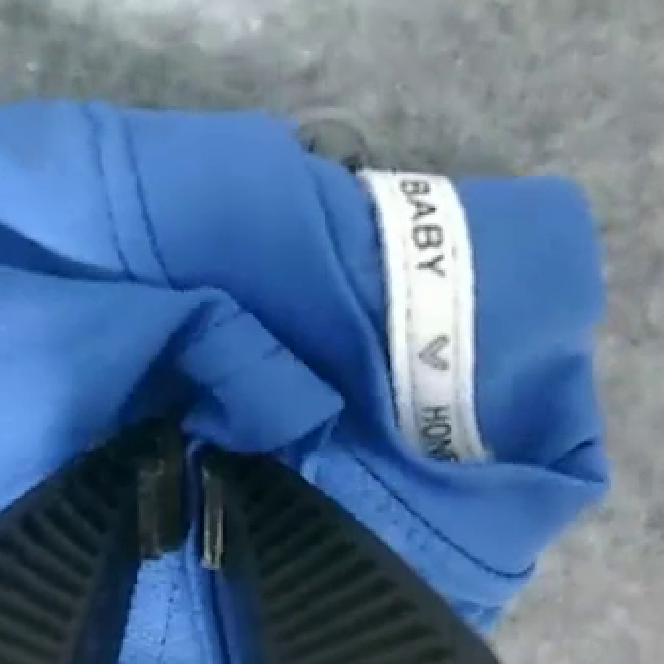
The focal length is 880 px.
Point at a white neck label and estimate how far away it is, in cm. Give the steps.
Location: (426, 312)
Edge pixels: (408, 174), (454, 460)
Apparent size = √((454 − 408)² + (460 − 174)²) = 290 px
Physical size ≈ 4.0 cm
Distance from the camera = focal length × physical size ÷ apparent size = 880 × 4.0 ÷ 290 = 12.1 cm
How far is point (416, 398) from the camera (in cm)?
11.8
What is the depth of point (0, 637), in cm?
8.8
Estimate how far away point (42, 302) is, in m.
0.114
